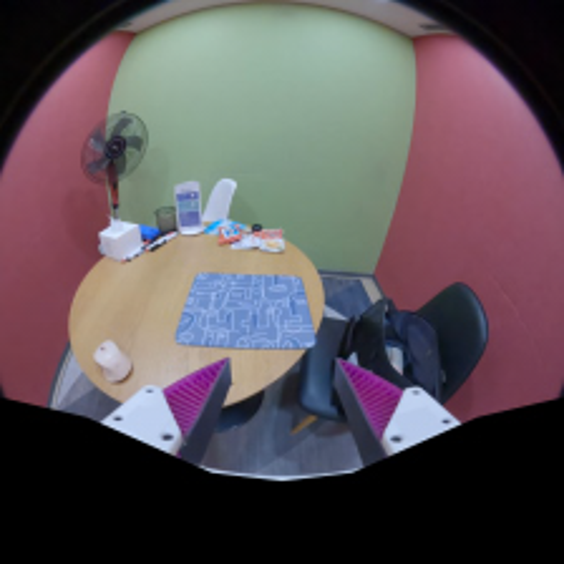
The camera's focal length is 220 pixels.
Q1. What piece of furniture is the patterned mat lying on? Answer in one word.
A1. Table

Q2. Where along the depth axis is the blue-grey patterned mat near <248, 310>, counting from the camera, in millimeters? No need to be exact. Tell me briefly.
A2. 512 millimetres from the camera.

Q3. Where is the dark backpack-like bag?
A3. The dark bag is on a black chair to the right of the table.

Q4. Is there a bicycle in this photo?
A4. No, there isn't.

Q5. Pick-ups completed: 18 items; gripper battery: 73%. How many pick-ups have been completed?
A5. 18 items have been picked up so far.

